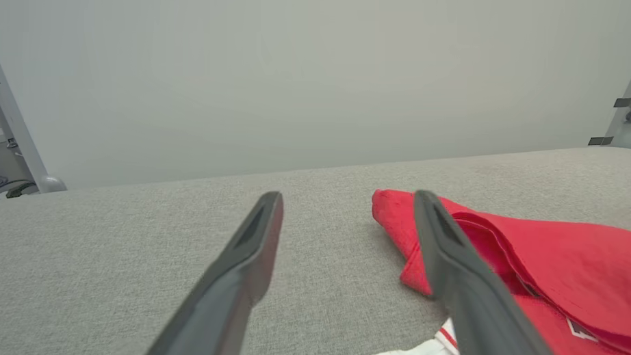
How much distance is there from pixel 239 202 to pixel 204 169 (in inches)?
13.07

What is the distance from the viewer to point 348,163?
0.69 metres

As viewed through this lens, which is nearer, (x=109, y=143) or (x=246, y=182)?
(x=246, y=182)

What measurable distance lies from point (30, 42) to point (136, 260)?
47.2 centimetres

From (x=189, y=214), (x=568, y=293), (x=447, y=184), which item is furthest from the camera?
(x=447, y=184)

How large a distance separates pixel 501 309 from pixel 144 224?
1.095 ft

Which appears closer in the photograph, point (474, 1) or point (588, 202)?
point (588, 202)

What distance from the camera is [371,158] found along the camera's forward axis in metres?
0.69

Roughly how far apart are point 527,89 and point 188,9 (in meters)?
0.63

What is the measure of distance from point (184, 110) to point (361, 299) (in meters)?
0.49

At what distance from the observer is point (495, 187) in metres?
0.39

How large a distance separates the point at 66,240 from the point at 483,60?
2.194 feet

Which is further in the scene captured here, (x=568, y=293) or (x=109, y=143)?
(x=109, y=143)

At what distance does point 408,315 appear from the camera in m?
0.23

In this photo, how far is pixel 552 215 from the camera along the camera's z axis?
0.33 metres

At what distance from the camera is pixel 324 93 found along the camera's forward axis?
605 mm

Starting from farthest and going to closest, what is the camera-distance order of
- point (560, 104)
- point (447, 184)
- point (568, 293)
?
point (560, 104) → point (447, 184) → point (568, 293)

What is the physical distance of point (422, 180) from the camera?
40.7 centimetres

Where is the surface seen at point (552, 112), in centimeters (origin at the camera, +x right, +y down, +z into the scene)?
(50.1, -13.8, 67.1)

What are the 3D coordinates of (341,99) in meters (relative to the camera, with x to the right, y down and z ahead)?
(0.049, -0.144, 0.614)

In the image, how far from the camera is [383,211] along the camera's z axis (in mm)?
287

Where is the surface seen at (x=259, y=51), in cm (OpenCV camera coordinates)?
(-9.2, -20.9, 55.8)

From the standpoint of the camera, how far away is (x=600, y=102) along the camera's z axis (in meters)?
0.67
